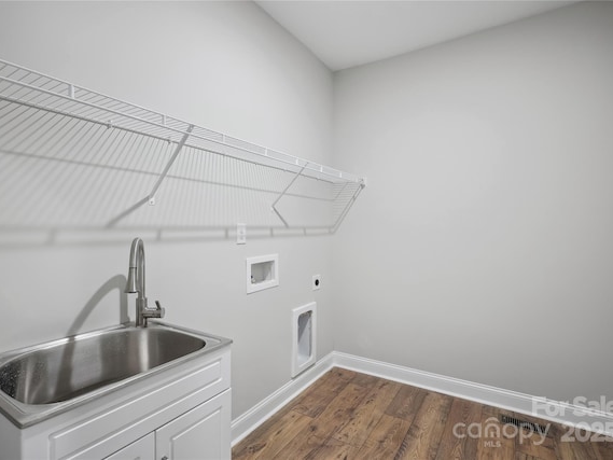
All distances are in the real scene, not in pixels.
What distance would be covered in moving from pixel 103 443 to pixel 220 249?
1104 millimetres

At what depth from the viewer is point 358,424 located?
2.14 metres

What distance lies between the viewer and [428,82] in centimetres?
266

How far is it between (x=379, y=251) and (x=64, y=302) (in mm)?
2257

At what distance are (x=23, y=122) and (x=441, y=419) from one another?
2712 mm

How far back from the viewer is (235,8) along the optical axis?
200 cm

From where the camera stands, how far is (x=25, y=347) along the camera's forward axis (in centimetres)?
112

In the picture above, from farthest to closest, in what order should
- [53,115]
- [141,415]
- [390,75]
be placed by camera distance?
[390,75]
[53,115]
[141,415]

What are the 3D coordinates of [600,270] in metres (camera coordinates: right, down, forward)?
(1.84, 0.26, 2.13)

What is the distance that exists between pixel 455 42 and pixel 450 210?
4.21 ft

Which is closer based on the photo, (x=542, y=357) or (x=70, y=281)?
(x=70, y=281)

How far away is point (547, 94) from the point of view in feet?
7.43

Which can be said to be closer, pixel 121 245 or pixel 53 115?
pixel 53 115

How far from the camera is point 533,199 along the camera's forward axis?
2300mm

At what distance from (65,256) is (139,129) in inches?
24.3

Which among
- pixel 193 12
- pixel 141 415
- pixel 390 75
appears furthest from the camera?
pixel 390 75

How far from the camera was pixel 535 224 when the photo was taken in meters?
2.30

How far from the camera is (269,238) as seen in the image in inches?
90.0

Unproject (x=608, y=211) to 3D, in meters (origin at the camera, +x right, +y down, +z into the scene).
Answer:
(1.87, -0.11, 2.11)

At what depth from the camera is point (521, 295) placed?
2351 mm

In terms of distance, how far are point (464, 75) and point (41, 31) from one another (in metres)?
2.58

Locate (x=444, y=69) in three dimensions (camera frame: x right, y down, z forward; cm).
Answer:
(107, -125, 261)

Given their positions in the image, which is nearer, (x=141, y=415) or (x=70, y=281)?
(x=141, y=415)
